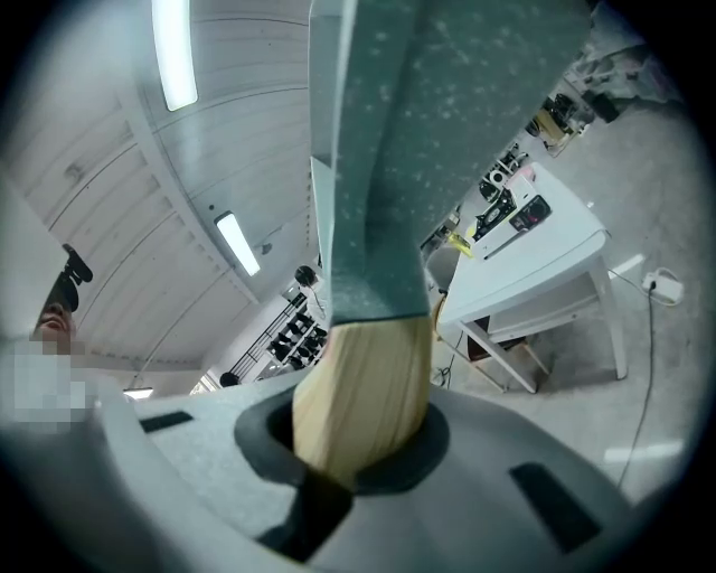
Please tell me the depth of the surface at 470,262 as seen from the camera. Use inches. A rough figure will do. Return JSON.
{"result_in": 28}
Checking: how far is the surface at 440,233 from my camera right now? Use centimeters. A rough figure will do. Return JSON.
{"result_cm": 475}
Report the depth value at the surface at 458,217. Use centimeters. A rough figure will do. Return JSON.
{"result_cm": 445}
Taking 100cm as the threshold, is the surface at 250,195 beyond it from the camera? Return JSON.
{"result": true}
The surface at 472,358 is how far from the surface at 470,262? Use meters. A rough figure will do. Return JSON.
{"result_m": 0.53}
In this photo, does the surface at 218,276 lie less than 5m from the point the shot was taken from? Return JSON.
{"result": true}
